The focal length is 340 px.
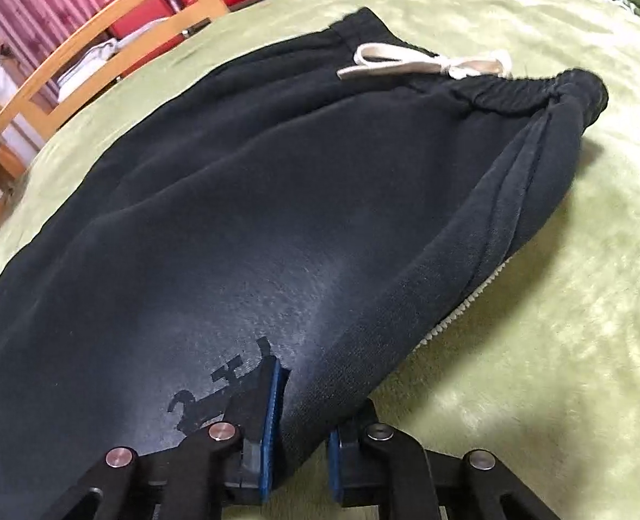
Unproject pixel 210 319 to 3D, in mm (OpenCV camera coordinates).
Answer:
(-58, 31, 170)

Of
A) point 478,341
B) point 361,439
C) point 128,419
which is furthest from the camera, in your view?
point 128,419

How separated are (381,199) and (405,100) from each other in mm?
81

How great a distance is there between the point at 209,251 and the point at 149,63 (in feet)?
2.888

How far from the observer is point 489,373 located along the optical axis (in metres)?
0.122

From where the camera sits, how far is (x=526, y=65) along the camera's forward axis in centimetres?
23.8

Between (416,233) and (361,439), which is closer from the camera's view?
(361,439)

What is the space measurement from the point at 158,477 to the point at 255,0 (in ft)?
6.065

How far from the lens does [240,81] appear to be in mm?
331

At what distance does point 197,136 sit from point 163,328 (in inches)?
7.02

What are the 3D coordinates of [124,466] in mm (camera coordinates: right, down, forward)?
(-45, 48, 58)

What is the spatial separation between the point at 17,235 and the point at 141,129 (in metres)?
0.450

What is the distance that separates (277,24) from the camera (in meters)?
0.541

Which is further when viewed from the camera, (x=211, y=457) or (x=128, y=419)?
(x=128, y=419)

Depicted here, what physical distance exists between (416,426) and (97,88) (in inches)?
44.86

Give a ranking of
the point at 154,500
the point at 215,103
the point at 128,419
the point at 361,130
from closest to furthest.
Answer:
the point at 154,500, the point at 128,419, the point at 361,130, the point at 215,103

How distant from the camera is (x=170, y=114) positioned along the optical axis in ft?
1.132

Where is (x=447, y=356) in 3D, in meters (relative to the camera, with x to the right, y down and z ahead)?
(0.055, 0.040, 0.133)

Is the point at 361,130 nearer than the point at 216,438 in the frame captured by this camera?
No

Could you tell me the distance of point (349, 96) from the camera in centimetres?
23.4

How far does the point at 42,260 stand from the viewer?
1.025ft

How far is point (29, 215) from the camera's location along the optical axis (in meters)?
0.520

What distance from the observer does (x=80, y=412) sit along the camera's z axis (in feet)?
0.528
